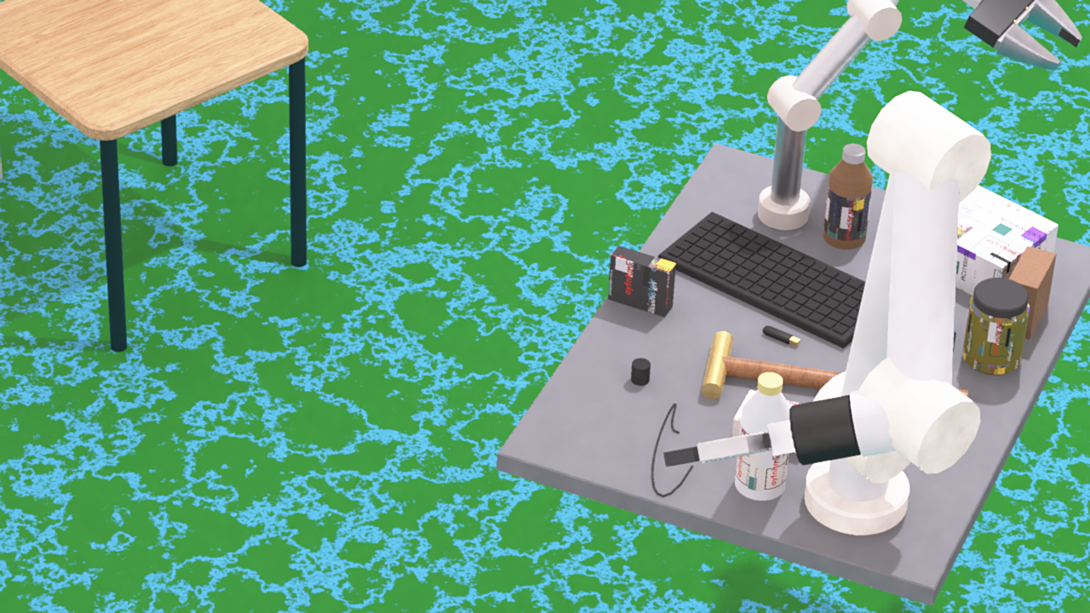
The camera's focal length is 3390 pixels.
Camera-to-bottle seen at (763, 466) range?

4.20 m

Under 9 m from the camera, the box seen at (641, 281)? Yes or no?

Yes

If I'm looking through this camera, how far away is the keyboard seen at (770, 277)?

4.57 m

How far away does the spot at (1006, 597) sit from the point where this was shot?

5.28 m

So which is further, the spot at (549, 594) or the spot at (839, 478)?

The spot at (549, 594)

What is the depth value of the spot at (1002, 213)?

4.61 m

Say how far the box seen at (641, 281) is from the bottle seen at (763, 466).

0.41 m

